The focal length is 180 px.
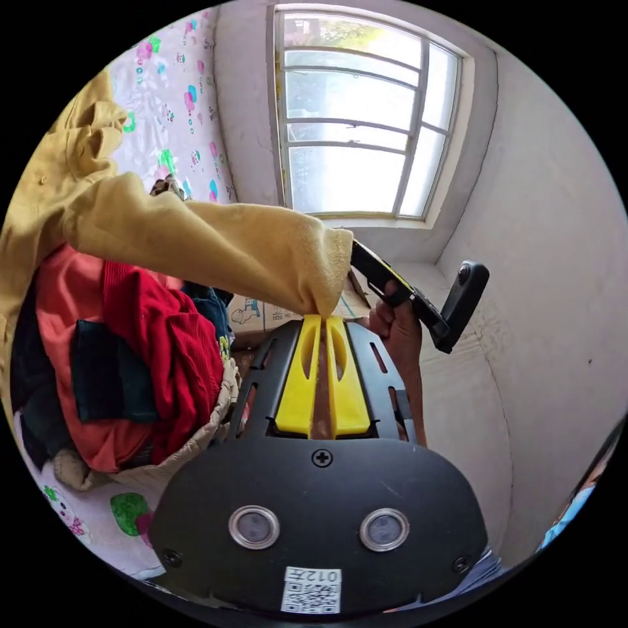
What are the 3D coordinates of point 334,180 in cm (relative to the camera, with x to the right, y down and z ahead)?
(18.2, -143.1, 158.6)

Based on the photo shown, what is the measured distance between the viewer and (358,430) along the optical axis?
0.200 ft

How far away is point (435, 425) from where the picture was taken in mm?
1264

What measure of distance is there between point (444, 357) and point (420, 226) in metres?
1.576

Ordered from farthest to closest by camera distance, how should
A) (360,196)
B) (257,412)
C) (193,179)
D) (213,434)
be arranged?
(360,196) → (193,179) → (213,434) → (257,412)

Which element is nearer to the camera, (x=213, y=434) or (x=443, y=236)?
(x=213, y=434)

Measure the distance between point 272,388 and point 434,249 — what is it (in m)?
2.903

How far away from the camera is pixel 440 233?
76.46 inches

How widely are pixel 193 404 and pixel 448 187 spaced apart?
253.8 centimetres

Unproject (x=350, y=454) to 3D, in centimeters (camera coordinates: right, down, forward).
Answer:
(1.0, 4.2, 4.7)

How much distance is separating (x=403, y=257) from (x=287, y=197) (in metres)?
1.691

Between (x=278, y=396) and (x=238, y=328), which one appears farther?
(x=238, y=328)

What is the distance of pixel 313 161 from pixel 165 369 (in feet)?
6.525

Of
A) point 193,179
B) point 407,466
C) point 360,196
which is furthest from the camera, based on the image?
point 360,196

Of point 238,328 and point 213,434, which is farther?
point 238,328

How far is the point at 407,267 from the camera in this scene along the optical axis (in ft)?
7.757

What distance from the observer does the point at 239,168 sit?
1.149m

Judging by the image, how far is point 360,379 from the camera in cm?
7.9

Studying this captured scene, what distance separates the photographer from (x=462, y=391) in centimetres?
138.0

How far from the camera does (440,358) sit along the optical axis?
5.203ft

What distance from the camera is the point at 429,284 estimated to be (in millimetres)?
2178

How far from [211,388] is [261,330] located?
2.294 ft

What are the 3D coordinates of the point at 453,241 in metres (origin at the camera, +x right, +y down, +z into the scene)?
(1.854, -1.048, 1.951)
